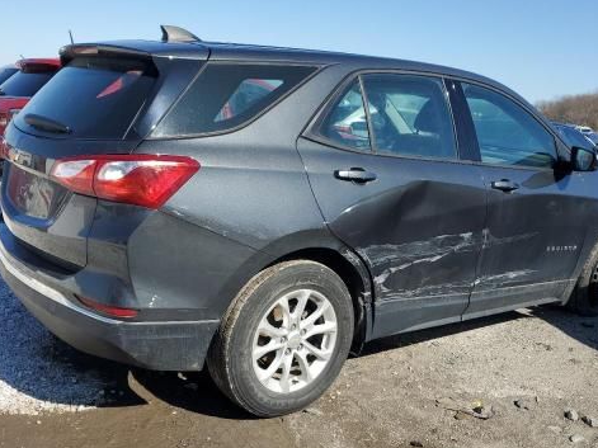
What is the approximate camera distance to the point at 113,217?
274 centimetres

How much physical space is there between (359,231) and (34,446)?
1.88 meters

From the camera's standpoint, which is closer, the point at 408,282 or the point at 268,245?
the point at 268,245

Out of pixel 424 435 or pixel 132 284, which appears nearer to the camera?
pixel 132 284

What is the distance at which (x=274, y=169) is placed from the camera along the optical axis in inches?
120

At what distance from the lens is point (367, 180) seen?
11.1 feet

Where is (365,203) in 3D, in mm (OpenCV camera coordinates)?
(348, -107, 3369)

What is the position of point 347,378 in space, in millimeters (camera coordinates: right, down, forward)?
(295, 948, 3891)

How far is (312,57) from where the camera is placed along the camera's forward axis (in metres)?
3.44

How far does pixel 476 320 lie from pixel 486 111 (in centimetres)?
174

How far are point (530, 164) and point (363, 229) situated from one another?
1698 millimetres

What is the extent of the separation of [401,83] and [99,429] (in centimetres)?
253

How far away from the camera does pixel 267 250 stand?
3.01 m

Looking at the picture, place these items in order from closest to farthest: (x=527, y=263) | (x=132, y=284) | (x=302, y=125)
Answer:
1. (x=132, y=284)
2. (x=302, y=125)
3. (x=527, y=263)

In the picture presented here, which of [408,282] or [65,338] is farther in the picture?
[408,282]

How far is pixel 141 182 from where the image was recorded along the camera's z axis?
2.72m

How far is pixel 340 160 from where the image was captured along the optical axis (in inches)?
131

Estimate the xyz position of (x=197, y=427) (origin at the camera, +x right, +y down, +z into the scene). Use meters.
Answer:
(-0.51, 1.02, 3.19)

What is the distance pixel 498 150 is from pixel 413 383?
5.32 feet

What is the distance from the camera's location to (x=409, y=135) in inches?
148

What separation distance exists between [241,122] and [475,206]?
1654mm

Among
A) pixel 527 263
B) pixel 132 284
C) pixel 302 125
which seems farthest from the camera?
pixel 527 263

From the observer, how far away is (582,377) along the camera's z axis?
4.19 meters
